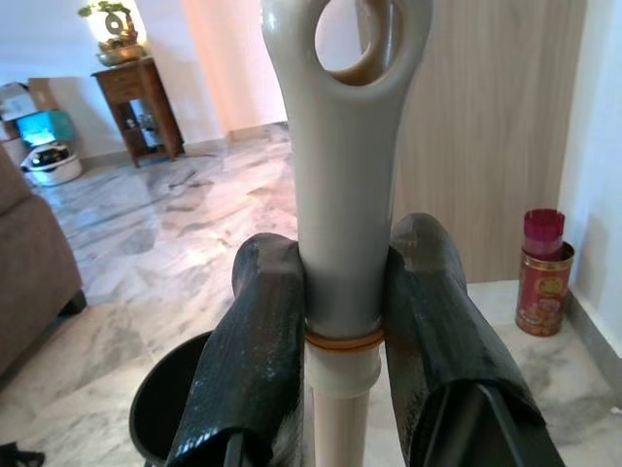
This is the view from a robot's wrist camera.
Depth estimate for point x=594, y=333, please. Give it in inches.
=> 34.1 inches
Depth estimate for point x=493, y=240, please. Give it in inches.
=> 42.6 inches
Depth estimate for point x=488, y=194, please. Give it in inches.
=> 39.9 inches
Depth estimate for point x=420, y=169, please. Give it in inches.
=> 39.4 inches
Depth estimate for point x=541, y=104, please. Give it in inches.
=> 35.0 inches
Depth estimate for point x=553, y=220, please. Give it in inches.
=> 33.5 inches
Say the depth of point x=301, y=39. Give it in inches.
=> 2.4 inches
